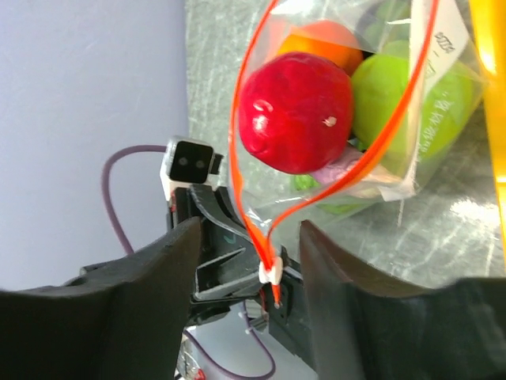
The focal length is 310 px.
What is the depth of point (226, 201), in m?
0.29
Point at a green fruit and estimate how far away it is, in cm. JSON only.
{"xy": [380, 79], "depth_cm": 18.2}
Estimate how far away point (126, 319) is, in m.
0.07
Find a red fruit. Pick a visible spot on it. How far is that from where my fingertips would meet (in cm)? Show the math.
Where the fingertips would meet: pixel (248, 227), depth ≈ 14.9 cm
Red fruit: pixel (296, 102), depth ≈ 16.8 cm
Forward = object depth - fingertip depth = 16.8 - 14.9 = 1.9 cm
Right of the fingertips ≈ 2.5 cm
Down from the fingertips ≈ -6.5 cm
Straight-line distance = √(forward² + right² + down²) = √(1.9² + 2.5² + (-6.5)²) = 7.2 cm
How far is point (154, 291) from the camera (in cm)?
9.0
